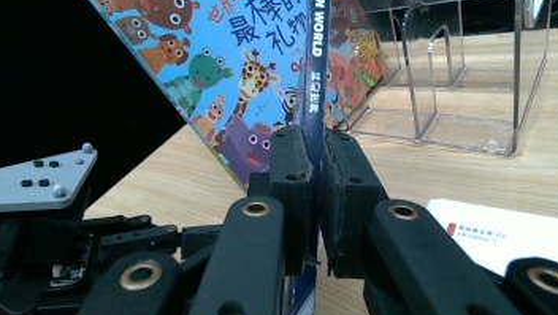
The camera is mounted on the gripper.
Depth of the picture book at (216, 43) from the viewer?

31.4cm or so.

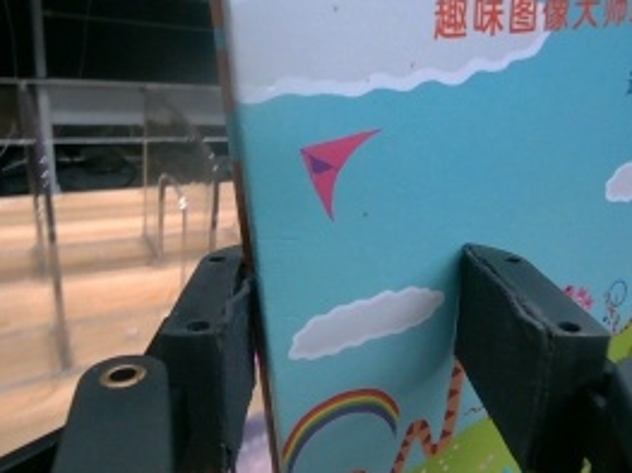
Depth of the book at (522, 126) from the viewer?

8.9cm or so.

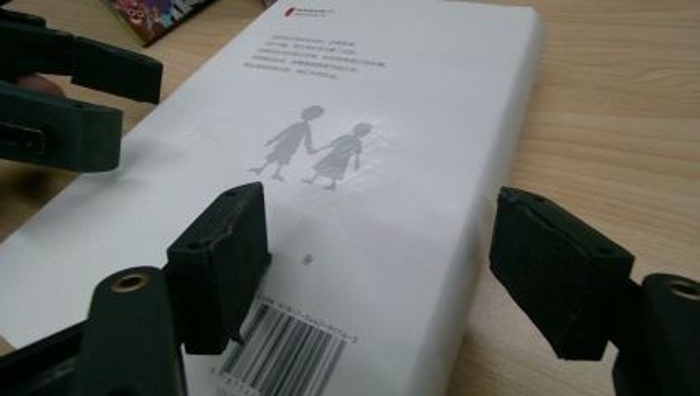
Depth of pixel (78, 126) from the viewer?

11.3cm or so.

